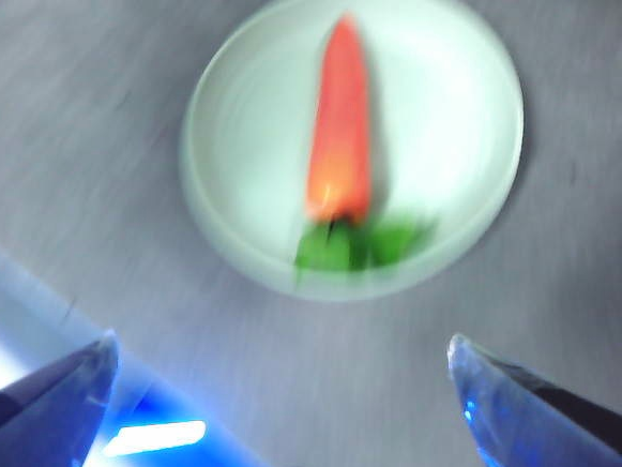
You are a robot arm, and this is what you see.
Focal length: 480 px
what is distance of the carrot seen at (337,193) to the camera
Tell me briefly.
Close to 10.4in.
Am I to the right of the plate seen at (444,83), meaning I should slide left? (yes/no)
no
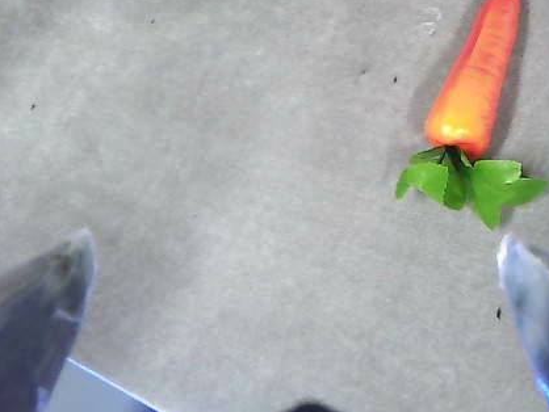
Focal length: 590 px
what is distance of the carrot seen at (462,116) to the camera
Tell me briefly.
Close to 13.8in.
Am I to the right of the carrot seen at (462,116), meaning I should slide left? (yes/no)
no
